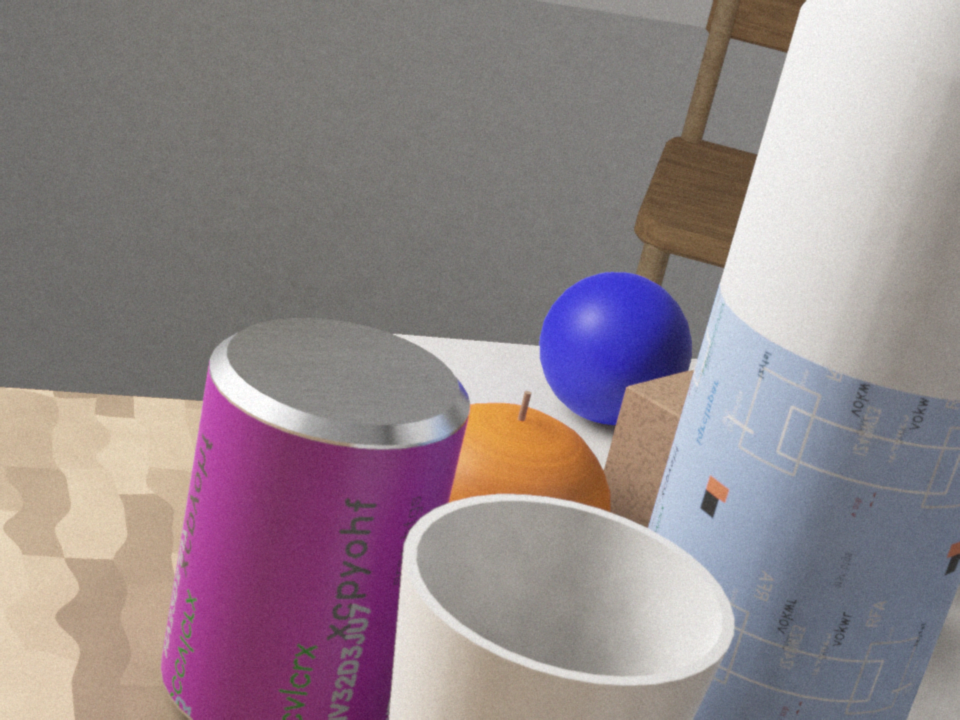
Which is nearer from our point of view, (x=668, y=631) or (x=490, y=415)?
(x=668, y=631)

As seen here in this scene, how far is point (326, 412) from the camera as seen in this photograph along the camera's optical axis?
16.99 inches

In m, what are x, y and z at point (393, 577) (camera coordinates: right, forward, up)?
(-0.024, 0.454, -0.060)

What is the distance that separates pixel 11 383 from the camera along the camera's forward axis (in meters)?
2.126

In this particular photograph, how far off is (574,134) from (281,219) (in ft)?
3.674

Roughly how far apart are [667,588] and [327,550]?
92 mm

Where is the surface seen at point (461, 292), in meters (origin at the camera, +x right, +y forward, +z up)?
(-0.031, 2.755, 0.113)

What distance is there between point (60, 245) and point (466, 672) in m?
2.316

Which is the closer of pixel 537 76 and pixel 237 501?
pixel 237 501

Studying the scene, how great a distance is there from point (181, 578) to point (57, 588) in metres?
0.076

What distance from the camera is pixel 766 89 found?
4.691 m

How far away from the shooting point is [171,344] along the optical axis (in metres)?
2.334

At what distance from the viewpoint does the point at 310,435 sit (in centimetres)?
42.6

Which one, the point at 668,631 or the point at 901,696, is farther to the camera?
the point at 901,696

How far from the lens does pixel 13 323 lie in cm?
228.7

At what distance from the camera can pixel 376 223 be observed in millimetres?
2974

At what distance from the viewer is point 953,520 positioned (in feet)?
1.408
